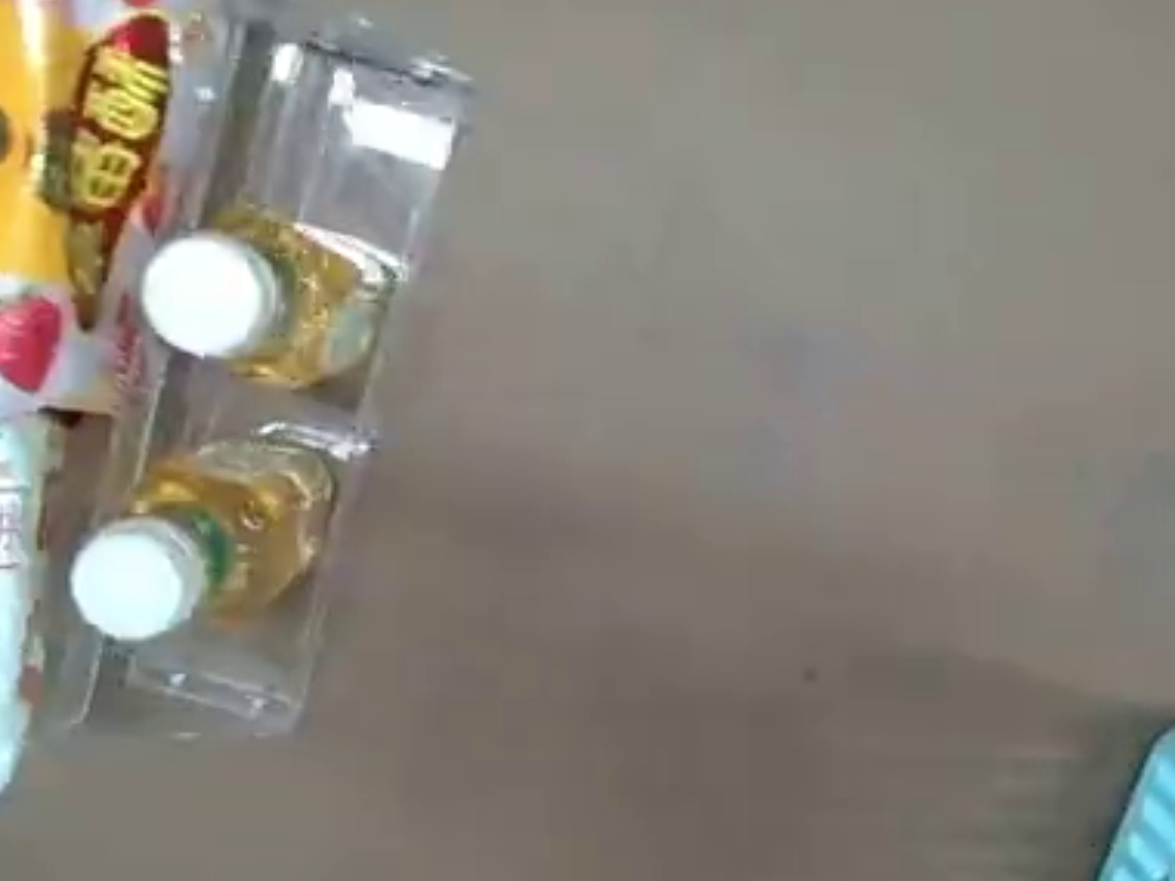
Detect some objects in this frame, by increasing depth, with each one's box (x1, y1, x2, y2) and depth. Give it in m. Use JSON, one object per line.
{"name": "bottle with white cap", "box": [139, 204, 393, 386], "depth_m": 0.394}
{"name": "bottle with white cap", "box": [71, 439, 334, 640], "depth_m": 0.449}

